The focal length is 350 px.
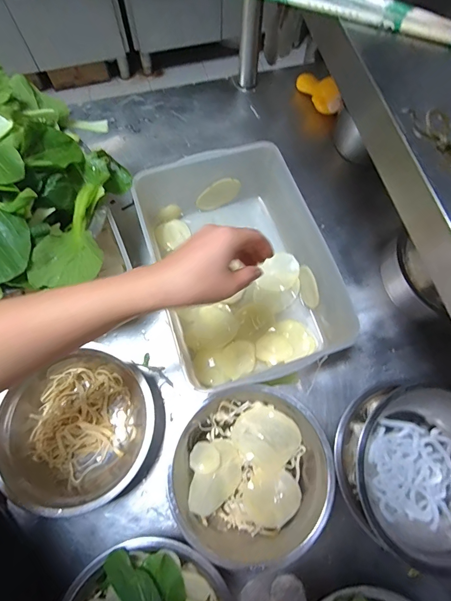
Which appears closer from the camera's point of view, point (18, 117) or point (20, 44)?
point (18, 117)

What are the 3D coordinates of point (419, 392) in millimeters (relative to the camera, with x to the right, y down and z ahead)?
(229, 109, 412)

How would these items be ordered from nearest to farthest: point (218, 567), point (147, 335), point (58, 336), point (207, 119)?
point (58, 336)
point (218, 567)
point (147, 335)
point (207, 119)

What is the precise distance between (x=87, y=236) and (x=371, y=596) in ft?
1.66

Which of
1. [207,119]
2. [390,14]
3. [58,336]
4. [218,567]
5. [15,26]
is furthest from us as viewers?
[15,26]

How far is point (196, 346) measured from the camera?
0.51m

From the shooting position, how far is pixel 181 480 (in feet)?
1.38

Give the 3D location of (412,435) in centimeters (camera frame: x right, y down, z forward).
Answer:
(23.7, 17.1, 44.3)

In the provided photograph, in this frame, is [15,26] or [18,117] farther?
[15,26]

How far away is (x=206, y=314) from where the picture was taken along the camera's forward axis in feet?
1.70

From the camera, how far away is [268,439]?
17.50 inches

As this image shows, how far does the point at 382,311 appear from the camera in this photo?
0.54m

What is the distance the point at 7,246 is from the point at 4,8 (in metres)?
1.57

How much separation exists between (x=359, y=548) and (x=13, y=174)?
594 millimetres

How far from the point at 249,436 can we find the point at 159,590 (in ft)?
0.60

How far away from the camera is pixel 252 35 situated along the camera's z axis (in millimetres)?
603

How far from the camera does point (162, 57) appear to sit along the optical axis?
5.309ft

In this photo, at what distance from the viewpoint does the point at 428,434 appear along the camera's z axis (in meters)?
0.45

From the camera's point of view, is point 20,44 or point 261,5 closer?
point 261,5

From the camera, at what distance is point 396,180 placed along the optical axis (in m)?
0.57

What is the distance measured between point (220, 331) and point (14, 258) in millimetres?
273

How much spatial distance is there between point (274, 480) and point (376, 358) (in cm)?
22.8

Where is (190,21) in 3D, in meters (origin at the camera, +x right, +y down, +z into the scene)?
(-0.152, -1.210, 1.497)
